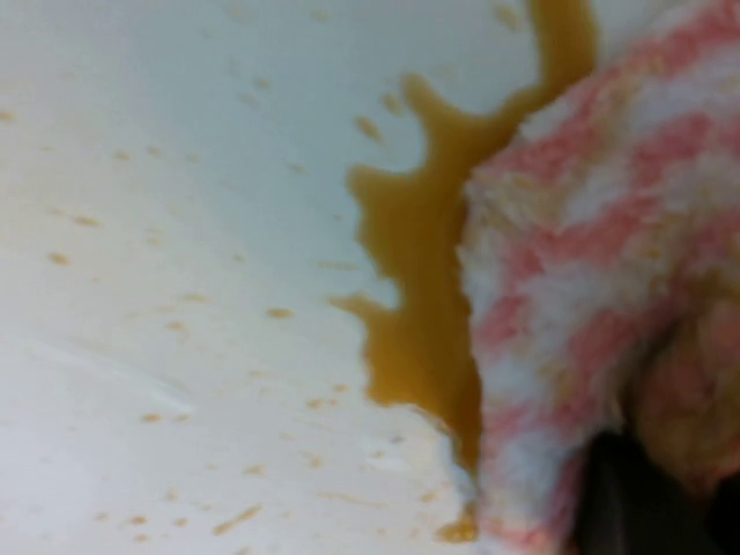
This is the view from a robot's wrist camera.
Relative to the camera, the orange-brown puddle located at (416, 288) sits at a depth of 4.1 inches.
In the real scene, pixel (444, 243) and the orange-brown puddle located at (416, 288) are separated by 0.3 inches, point to point.
Pixel (660, 422) appears at a camera distance of 4.1 inches.
From the viewpoint of this photo, pixel (444, 243) is 4.0 inches away.
In this image, the depth of pixel (327, 287) is roughly 4.4 inches.
